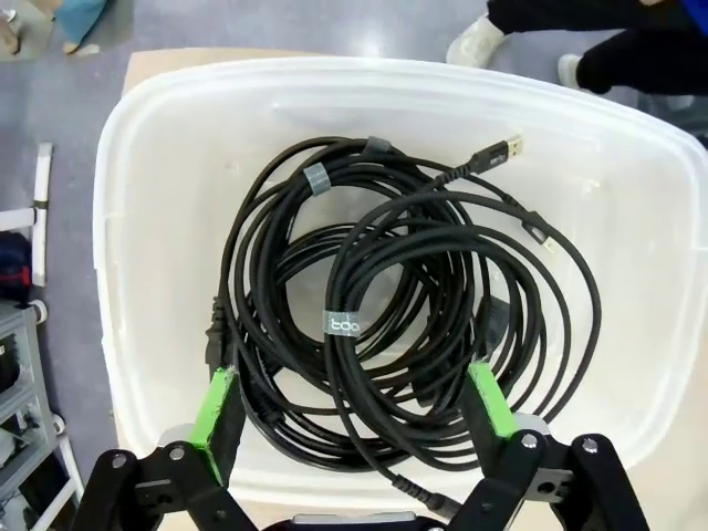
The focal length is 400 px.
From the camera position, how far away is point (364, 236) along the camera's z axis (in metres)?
0.19

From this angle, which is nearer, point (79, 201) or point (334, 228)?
point (334, 228)

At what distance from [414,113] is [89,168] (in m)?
1.31

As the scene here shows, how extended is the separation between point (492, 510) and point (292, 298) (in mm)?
213

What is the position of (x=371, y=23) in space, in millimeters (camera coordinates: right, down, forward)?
(55, -737, 1027)

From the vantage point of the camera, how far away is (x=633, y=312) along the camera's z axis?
229 millimetres

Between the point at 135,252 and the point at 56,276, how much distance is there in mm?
1367

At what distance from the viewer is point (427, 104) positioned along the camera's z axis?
0.587 feet

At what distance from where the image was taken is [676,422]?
32.7 centimetres

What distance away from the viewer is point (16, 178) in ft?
3.57

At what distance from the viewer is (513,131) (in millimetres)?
206

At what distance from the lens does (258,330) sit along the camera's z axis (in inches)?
8.22

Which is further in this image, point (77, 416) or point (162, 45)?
point (77, 416)

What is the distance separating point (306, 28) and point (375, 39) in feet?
0.68

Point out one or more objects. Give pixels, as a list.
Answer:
- clear plastic bin [166,144]

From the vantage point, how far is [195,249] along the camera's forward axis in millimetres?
263

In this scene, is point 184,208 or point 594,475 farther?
point 184,208

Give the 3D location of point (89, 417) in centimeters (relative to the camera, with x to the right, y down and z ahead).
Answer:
(-104.5, 57.5, 127.5)
